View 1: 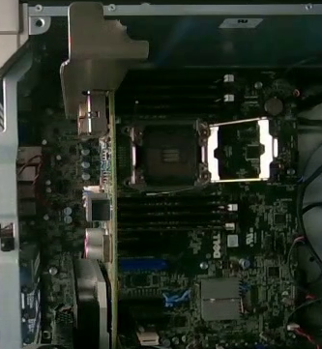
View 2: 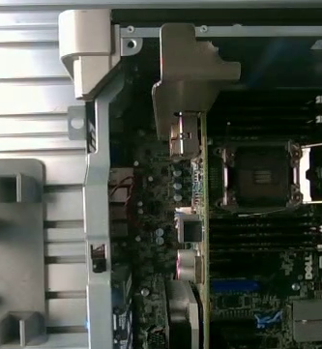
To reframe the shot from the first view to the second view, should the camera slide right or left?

left

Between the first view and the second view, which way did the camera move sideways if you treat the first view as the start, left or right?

left

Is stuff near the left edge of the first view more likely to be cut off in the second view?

no

